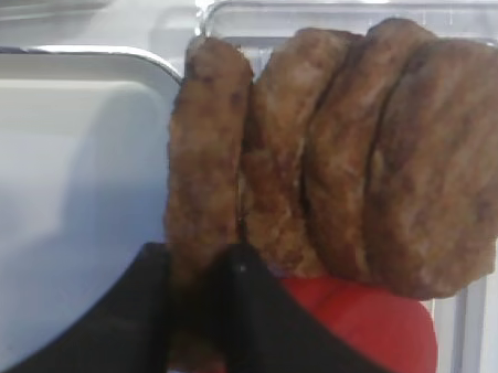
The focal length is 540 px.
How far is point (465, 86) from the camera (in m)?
0.160
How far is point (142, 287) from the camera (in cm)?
9.5
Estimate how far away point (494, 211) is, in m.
0.191
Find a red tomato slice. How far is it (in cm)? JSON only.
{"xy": [389, 328], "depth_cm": 19.9}
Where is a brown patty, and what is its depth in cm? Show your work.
Position in the image: (451, 149)
Endpoints: (412, 296), (477, 43)
Apparent size = √((477 − 412)² + (296 − 43)²) = 261 px
Physical size ≈ 8.0 cm
Distance = focal length × physical size ÷ apparent size = 540 × 8.0 ÷ 261 = 16.6 cm
